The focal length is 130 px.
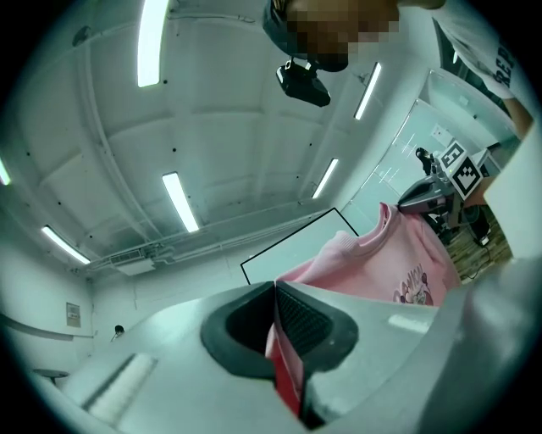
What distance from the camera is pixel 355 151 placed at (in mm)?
3007

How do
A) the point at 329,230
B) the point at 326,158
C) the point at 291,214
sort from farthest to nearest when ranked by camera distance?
1. the point at 291,214
2. the point at 326,158
3. the point at 329,230

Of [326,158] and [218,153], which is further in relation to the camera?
[326,158]

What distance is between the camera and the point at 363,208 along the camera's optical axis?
10.756 feet

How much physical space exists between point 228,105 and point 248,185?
182.6cm

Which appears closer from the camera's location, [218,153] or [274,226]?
[218,153]

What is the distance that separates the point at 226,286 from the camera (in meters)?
2.70

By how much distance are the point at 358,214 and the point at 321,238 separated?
308.4cm

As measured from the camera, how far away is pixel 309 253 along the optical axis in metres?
1.20

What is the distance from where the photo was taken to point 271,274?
1.19m

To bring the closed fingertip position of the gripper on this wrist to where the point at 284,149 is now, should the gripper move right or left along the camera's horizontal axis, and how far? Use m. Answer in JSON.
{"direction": "right", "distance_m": 0.262}

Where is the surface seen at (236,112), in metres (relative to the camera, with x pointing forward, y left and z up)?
(1.732, 0.602, 1.795)

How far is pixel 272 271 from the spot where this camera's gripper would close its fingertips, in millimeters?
1181

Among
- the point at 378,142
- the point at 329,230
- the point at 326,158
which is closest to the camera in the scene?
the point at 329,230

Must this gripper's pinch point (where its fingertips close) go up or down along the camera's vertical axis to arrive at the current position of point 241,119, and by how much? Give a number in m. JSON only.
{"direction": "up", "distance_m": 1.793}

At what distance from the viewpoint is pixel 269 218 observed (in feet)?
13.21

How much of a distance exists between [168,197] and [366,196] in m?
4.87

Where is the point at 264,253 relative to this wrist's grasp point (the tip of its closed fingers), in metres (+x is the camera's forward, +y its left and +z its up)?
(1.179, 0.090, -0.303)

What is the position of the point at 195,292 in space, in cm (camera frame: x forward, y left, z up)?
(244.0, 178.0, -169.3)

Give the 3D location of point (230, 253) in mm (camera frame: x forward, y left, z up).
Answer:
(3295, 1128, -910)

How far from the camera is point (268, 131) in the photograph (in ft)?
7.46

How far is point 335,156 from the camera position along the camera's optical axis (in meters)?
3.53

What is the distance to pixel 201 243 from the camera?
305.9 cm

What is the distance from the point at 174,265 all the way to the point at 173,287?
1.892ft

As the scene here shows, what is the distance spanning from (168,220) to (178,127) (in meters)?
2.08

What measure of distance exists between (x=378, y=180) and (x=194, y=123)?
13.731 feet

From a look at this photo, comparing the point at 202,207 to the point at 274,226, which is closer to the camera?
the point at 202,207
